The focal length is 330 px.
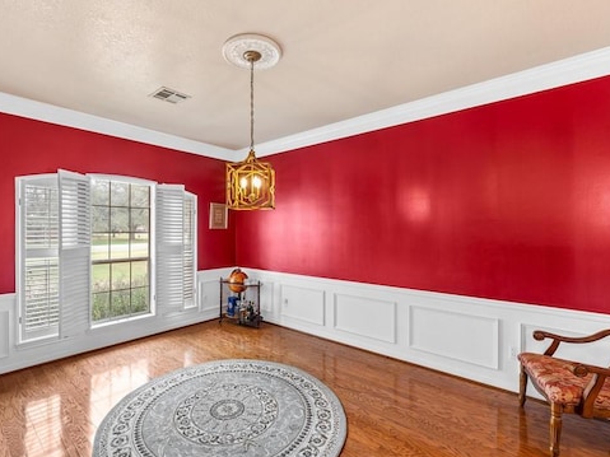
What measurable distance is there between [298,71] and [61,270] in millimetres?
3417

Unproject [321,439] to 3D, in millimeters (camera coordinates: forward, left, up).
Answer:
(2413, -108, -1547)

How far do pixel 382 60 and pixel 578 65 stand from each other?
164 centimetres

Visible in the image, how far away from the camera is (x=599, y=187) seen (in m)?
2.96

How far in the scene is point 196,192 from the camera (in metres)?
5.24

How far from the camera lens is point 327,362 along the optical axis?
3.87 metres

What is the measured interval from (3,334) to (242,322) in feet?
9.68

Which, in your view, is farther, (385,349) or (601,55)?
(385,349)

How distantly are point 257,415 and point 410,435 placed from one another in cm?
119

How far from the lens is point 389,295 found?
4130 millimetres

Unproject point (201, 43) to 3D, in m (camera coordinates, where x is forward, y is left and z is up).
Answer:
(2.47, 0.80, 1.42)

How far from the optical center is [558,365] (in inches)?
106

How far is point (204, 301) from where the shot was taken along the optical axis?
5.31 m

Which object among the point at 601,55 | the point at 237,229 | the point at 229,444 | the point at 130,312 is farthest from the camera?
the point at 237,229

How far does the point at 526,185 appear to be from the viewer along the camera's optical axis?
10.7 feet

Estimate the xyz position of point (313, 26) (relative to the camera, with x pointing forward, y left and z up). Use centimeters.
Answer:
(233, -5, 142)

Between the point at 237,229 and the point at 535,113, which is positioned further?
the point at 237,229

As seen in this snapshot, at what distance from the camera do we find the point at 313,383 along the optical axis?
3286 millimetres

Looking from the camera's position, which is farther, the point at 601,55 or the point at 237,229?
the point at 237,229

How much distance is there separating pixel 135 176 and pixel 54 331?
7.14ft

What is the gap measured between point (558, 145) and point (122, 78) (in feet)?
13.1

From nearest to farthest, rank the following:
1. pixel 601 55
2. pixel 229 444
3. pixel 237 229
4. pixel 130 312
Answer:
pixel 229 444
pixel 601 55
pixel 130 312
pixel 237 229

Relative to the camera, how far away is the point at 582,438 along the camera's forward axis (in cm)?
261
